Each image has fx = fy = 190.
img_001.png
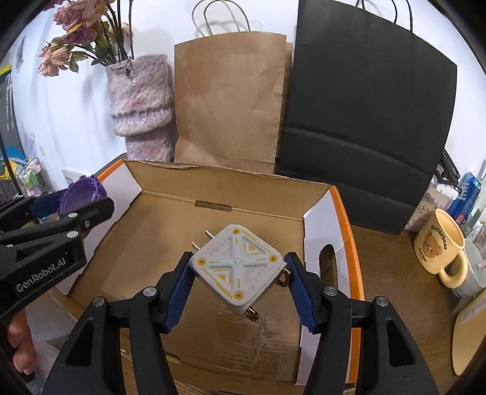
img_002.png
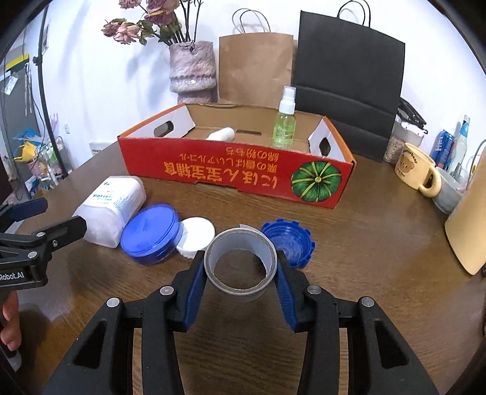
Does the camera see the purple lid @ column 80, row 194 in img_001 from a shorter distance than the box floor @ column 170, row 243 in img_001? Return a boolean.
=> True
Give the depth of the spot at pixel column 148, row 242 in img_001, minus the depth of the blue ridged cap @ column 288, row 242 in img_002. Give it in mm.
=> 54
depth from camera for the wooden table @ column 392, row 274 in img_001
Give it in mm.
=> 188
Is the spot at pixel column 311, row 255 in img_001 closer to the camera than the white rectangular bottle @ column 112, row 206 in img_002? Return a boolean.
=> False
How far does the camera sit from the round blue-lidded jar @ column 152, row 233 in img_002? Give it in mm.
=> 153
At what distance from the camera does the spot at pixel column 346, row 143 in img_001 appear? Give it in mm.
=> 201
